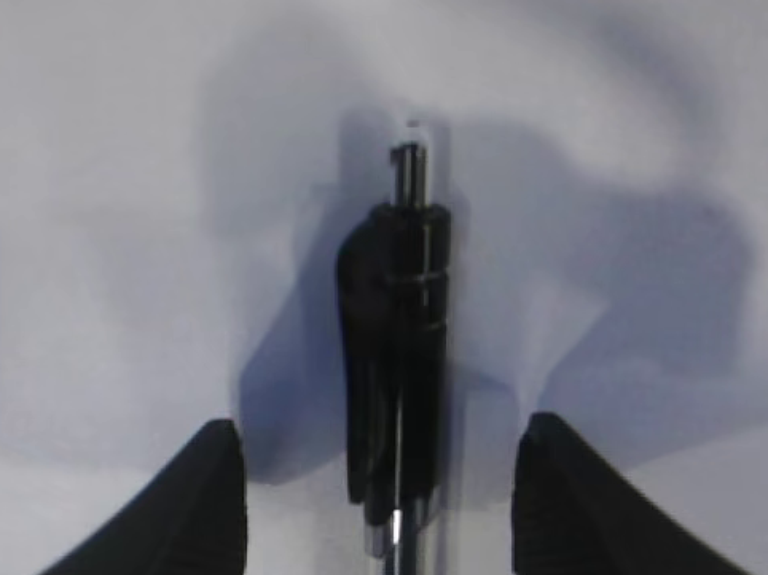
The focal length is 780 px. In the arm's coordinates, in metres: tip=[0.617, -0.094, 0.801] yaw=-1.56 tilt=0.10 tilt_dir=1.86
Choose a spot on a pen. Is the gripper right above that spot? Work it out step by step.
Pen: pixel (400, 403)
Going straight down, the gripper lands at: (372, 439)
Error right in the image ≈ 0.004 m
Error up in the image ≈ 0.011 m
Image right, in the arm's axes = (cos(yaw), sin(yaw)) = (cos(-1.56), sin(-1.56)) = (0.011, -1.000)
Image up, in the arm's axes = (-sin(yaw), cos(yaw)) = (1.000, 0.011)
Move = error right × image right + error up × image up = 0.004 × (0.011, -1.000) + 0.011 × (1.000, 0.011) = (0.011, -0.004) m
New position = tip + move = (0.617, -0.094) + (0.011, -0.004) = (0.628, -0.098) m
Distance to move = √(0.011² + (-0.004)²) = 0.012 m
Lined up (within 0.02 m)? 0.012 < 0.02, so yes
